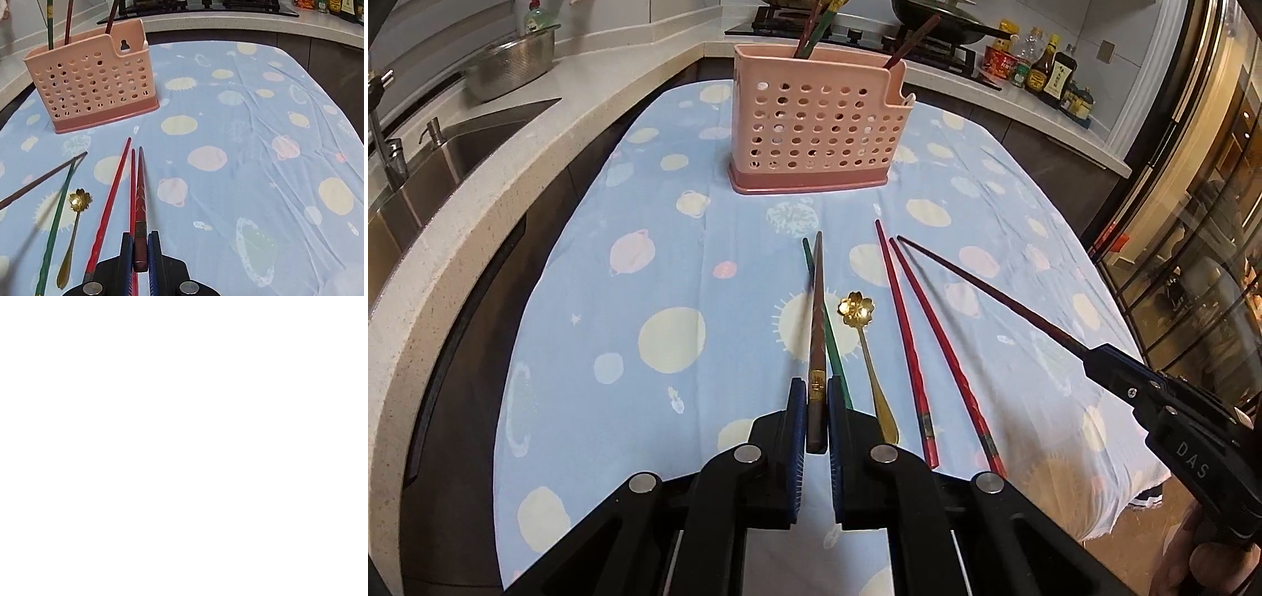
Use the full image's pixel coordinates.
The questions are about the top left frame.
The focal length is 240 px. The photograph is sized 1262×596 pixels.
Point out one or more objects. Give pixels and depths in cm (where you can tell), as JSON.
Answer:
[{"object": "holder", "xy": [92, 88], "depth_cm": 34.5}, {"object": "dark red chopstick", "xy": [139, 199]}]

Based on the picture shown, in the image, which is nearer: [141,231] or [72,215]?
[141,231]

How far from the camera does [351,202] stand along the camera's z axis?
238mm

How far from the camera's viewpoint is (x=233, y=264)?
0.658ft

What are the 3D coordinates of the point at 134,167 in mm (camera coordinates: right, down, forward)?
(-59, 24, 301)

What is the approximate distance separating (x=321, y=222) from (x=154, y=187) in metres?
0.193

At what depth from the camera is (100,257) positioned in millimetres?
210

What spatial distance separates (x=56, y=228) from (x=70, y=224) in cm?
1.8

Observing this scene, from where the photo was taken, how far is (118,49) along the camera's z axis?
14.68 inches

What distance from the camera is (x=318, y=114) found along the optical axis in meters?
0.368

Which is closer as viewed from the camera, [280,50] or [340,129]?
[340,129]

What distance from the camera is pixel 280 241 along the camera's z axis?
0.697 feet

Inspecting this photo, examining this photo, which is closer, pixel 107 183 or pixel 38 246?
pixel 38 246

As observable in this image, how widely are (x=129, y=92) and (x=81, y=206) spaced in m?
0.195

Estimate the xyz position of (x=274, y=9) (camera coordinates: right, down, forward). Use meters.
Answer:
(0.374, -0.538, 0.787)

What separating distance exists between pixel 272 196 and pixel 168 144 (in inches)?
5.97

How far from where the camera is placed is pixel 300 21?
0.661m

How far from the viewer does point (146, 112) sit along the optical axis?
396 mm
